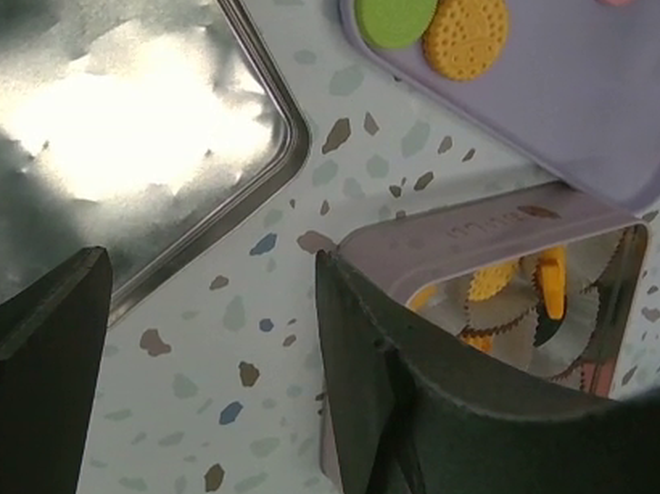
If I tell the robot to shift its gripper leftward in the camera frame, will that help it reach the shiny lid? yes
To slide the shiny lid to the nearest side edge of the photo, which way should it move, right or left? left
